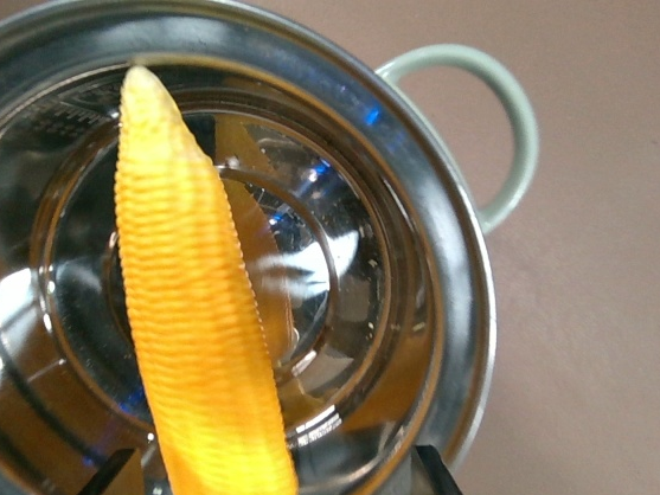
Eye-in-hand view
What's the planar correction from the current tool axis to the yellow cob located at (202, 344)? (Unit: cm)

Left by 3.2 cm, up by 3.4 cm.

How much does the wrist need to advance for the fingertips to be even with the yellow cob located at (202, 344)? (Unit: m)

0.024 m.

